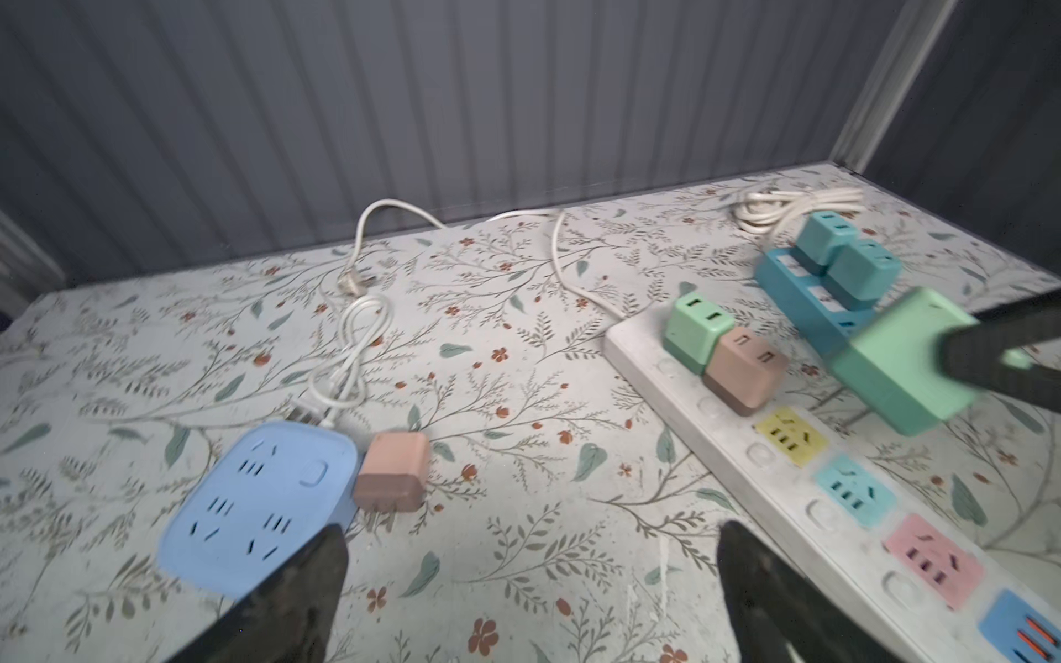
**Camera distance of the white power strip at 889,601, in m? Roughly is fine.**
0.19 m

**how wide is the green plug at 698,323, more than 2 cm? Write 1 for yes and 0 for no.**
1

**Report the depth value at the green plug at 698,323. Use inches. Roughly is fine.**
11 in

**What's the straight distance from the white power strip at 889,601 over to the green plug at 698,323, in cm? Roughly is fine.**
17 cm

